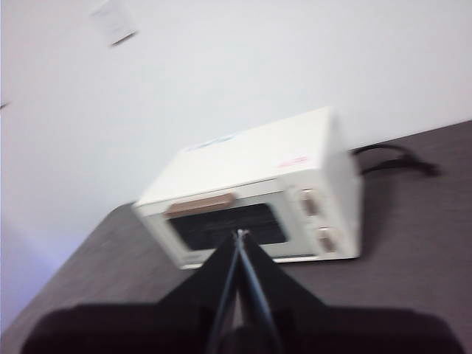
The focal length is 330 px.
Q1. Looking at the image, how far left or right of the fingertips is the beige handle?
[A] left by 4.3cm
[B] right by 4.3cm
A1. A

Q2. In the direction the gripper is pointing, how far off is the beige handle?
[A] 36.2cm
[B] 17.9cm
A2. A

